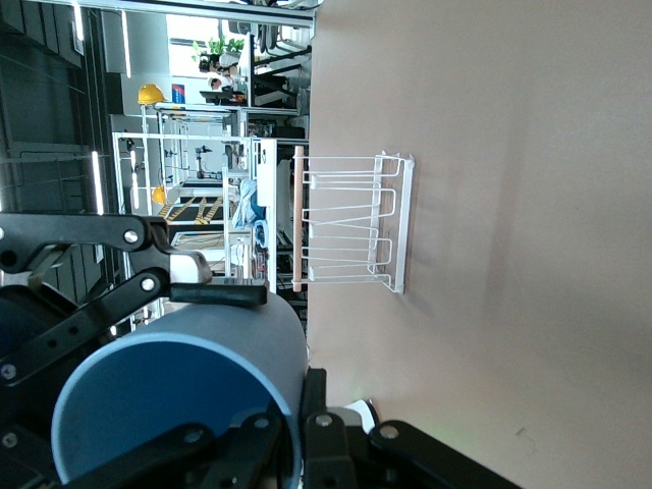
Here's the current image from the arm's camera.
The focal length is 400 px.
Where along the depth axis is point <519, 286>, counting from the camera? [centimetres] 42.0 cm
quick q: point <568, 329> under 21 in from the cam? Yes
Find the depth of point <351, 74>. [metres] 0.924 m
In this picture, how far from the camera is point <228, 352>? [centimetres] 12.3 cm
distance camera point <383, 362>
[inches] 31.7 in
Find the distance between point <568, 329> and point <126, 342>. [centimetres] 37.2 cm
